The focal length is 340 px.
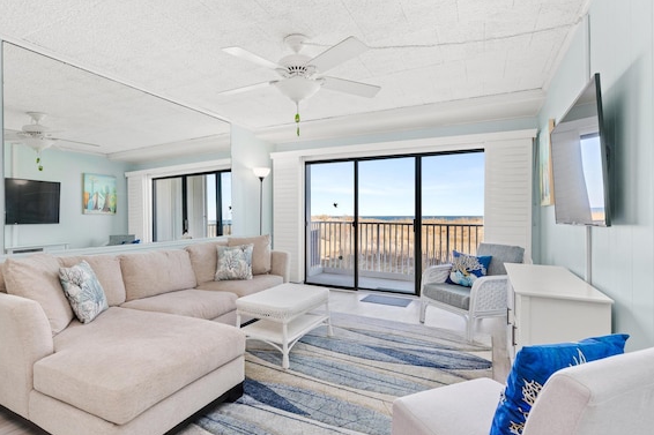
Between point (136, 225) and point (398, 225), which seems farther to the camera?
point (398, 225)

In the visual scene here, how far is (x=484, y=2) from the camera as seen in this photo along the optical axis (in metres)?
2.15

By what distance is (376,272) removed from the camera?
6065 mm

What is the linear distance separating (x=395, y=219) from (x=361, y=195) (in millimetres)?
841

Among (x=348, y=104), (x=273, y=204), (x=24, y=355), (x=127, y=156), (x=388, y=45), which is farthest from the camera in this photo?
(x=273, y=204)

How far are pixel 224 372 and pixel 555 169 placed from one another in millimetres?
2526

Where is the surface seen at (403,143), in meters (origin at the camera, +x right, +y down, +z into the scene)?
(1.02, -0.99, 4.61)

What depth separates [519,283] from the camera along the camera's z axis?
2069 millimetres

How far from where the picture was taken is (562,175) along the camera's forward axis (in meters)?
2.26

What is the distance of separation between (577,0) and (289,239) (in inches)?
164

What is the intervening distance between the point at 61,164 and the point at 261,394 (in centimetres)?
245

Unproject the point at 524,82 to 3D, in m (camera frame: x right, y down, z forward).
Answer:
(1.91, -1.31, 3.42)

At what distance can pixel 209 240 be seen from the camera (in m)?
4.17

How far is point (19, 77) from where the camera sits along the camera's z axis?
2.46 meters

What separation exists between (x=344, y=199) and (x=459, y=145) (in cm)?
178

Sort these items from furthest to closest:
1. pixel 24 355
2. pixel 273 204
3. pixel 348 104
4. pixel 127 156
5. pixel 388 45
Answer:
pixel 273 204, pixel 348 104, pixel 127 156, pixel 388 45, pixel 24 355

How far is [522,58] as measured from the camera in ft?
9.56

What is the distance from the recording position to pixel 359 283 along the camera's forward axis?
5.61 meters

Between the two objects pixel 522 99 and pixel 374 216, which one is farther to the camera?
pixel 374 216

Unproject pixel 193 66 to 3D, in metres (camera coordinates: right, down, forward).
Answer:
(-1.15, -1.30, 2.88)

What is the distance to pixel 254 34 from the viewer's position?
7.90 feet

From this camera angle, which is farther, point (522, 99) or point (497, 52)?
point (522, 99)

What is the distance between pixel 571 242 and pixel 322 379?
81.9 inches
